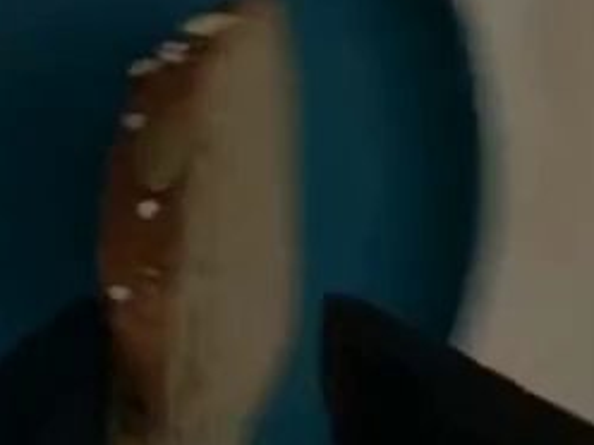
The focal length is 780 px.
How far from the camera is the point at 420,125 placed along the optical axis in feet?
0.68

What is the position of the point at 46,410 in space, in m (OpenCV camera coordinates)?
(-0.023, 0.017, 0.068)

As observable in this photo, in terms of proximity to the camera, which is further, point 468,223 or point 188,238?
point 468,223

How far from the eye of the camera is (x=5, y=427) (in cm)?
6.4

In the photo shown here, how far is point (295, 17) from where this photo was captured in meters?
0.19

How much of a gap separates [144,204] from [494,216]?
177 mm

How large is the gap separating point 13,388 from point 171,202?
3.0cm

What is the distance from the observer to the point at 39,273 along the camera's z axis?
0.539ft

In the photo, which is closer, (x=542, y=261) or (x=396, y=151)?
(x=396, y=151)

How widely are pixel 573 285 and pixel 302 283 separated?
0.11 metres

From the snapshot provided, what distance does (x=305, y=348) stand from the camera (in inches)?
8.12

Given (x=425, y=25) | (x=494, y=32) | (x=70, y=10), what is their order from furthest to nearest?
(x=494, y=32) > (x=425, y=25) > (x=70, y=10)

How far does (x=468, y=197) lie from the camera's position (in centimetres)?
20.9

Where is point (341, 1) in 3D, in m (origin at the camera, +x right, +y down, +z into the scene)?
(0.010, -0.054, 0.193)

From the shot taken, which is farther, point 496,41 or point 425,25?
point 496,41

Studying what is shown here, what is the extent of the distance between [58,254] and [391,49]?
0.317 ft

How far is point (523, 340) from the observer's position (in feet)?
0.87

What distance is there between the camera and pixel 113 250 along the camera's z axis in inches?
3.56

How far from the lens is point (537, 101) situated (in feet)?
0.83

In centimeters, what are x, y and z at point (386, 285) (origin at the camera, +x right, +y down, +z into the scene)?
(2.3, 1.7, 21.4)

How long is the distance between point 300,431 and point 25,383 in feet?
0.46

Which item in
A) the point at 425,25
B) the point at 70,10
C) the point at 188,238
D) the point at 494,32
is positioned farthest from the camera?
the point at 494,32
